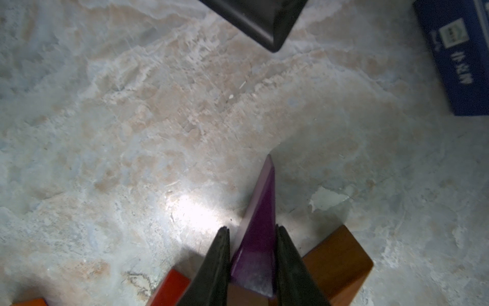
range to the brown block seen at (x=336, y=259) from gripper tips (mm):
46
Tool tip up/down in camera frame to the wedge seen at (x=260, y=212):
up
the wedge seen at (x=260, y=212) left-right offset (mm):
5 right
